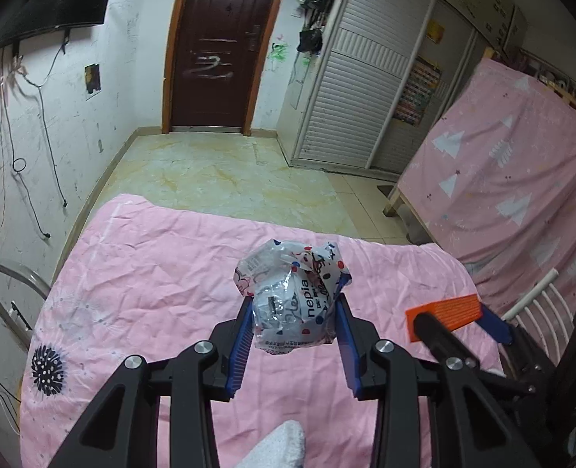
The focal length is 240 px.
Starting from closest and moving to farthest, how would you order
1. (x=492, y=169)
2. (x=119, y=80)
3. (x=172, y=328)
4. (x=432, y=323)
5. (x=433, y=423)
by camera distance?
(x=433, y=423), (x=432, y=323), (x=172, y=328), (x=492, y=169), (x=119, y=80)

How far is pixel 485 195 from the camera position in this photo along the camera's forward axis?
1009mm

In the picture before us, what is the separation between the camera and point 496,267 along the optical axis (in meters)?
0.919

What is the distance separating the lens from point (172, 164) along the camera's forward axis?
1.662 m

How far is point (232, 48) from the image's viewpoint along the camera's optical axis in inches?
63.44

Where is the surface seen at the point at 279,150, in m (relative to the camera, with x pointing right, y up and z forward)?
(-0.085, 0.783, 2.155)

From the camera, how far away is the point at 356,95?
5.167 feet

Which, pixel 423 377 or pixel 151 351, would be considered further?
pixel 151 351

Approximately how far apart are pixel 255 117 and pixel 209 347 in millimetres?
2435

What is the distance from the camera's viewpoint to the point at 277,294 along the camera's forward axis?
115 mm

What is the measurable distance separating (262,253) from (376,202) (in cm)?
193.3

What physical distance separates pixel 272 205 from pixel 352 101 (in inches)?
40.64

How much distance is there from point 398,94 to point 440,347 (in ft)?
6.875

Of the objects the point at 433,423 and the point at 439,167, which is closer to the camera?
the point at 433,423

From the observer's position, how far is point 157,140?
188.7cm

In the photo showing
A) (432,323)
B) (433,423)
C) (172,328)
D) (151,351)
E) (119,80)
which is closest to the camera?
(433,423)

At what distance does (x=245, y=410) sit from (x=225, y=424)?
22 millimetres

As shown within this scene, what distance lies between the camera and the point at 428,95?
165.7 centimetres

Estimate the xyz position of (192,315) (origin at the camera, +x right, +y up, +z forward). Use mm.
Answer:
(-88, -73, 198)

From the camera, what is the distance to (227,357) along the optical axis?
74 mm

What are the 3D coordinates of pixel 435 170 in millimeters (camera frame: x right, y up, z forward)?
(956, 424, 1306)

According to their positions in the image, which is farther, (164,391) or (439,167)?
(439,167)

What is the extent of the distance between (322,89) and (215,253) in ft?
5.533
